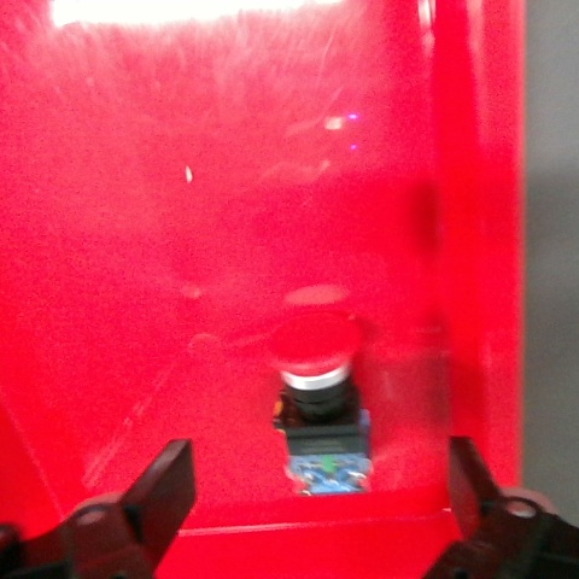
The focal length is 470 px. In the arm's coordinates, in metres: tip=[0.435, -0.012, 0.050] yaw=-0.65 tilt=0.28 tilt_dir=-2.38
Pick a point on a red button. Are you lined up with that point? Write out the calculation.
Red button: pixel (320, 349)
Spot straight below the gripper: (329, 423)
Gap right in the image ~ -0.004 m
Gap up in the image ~ 0.028 m
Image right, in the arm's axes = (cos(yaw), sin(yaw)) = (cos(-0.65), sin(-0.65)) = (0.796, -0.605)
Image up, in the arm's axes = (-sin(yaw), cos(yaw)) = (0.605, 0.796)
Move = gap right * image right + gap up * image up = -0.004 * (0.796, -0.605) + 0.028 * (0.605, 0.796) = (0.014, 0.025) m
Target = tip + move = (0.435, -0.012) + (0.014, 0.025) = (0.449, 0.013) m
Length of the move = sqrt(0.014**2 + 0.025**2) = 0.029 m
Lined up (within 0.02 m)? 0.029 >= 0.02, so no
